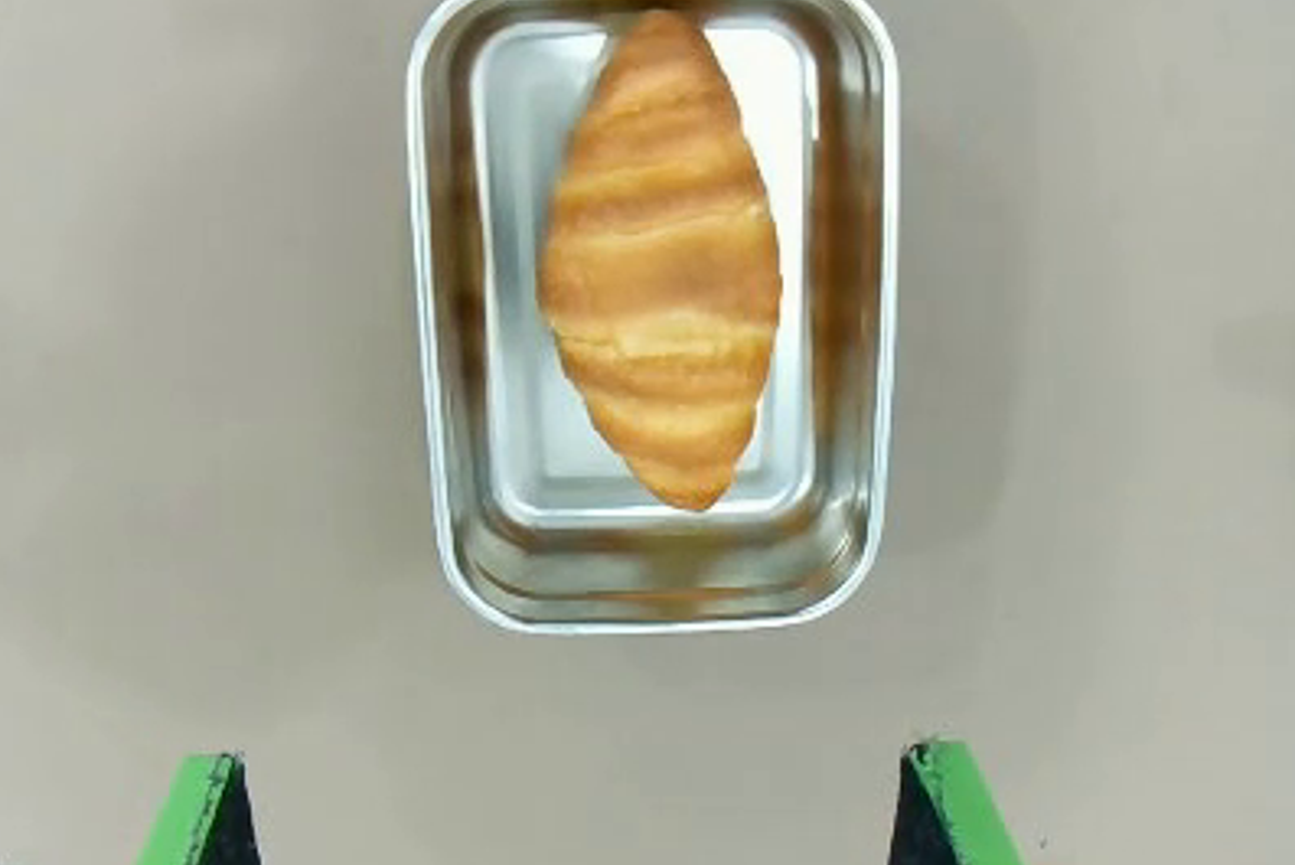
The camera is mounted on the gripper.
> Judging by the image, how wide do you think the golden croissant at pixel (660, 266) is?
6.4 centimeters.
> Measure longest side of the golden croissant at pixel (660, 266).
12.4 centimeters.
